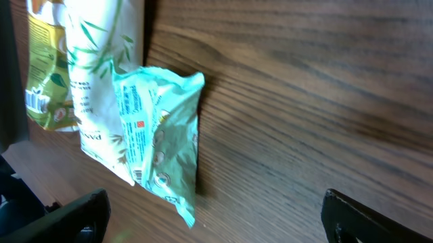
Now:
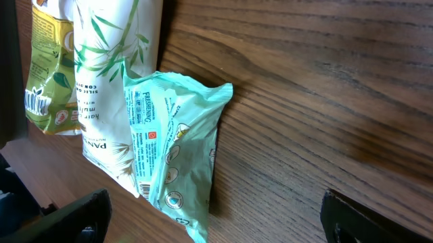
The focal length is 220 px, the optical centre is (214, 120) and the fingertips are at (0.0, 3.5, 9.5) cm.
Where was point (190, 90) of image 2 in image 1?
[170, 82]
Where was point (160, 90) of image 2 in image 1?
[144, 83]
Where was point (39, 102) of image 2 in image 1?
[39, 101]
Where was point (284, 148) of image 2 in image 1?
[256, 129]
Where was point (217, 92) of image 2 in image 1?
[190, 81]
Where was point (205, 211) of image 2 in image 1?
[191, 190]
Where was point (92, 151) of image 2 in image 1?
[89, 143]
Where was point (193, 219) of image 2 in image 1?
[180, 196]
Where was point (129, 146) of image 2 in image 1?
[122, 137]
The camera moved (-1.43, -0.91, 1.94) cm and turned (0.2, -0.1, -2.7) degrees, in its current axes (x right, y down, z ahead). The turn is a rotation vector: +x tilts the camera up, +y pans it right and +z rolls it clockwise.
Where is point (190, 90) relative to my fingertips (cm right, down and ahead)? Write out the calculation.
Same point in image 1: (170, 82)
Lens distortion: small
Without the rotation = (170, 82) rotated by (-0.2, 0.1, 2.7) degrees = (172, 81)
Shift in x = 172 - 190 = -18 px
Pixels from centre = 172 - 214 = -42 px
Depth = (focal length * move right - pixels from centre * move ahead) / shift = (220 * (-1.43) - (-42) * 1.94) / (-18) = (-314.6 - (-81.48)) / (-18) = -233.12 / (-18) = 13.0 cm
Right of the camera = (x - centre x) * depth / focal length = (190 - 214) * 13.0 / 220 = -1.4 cm
Down from the camera = (y - centre y) * depth / focal length = (90 - 120) * 13.0 / 220 = -1.8 cm
Offset = (right, down, depth) - fingertips = (-1.4, -1.8, 13.0) - (0.0, 3.5, 9.5) = (-1.4, -5.3, 3.5) cm
Between the fingers? no
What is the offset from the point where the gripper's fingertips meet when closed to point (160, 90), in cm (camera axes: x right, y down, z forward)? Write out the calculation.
Same point in image 1: (144, 83)
Lens distortion: small
Without the rotation = (144, 83) rotated by (-0.2, 0.1, 2.7) degrees = (146, 81)
Shift in x = 146 - 160 = -14 px
Pixels from centre = 146 - 214 = -68 px
Depth = (focal length * move right - pixels from centre * move ahead) / shift = (220 * (-1.43) - (-68) * 1.94) / (-14) = (-314.6 - (-131.92)) / (-14) = -182.68 / (-14) = 13.0 cm
Right of the camera = (x - centre x) * depth / focal length = (160 - 214) * 13.0 / 220 = -3.2 cm
Down from the camera = (y - centre y) * depth / focal length = (90 - 120) * 13.0 / 220 = -1.8 cm
Offset = (right, down, depth) - fingertips = (-3.2, -1.8, 13.0) - (0.0, 3.5, 9.5) = (-3.2, -5.3, 3.5) cm
Between the fingers? no
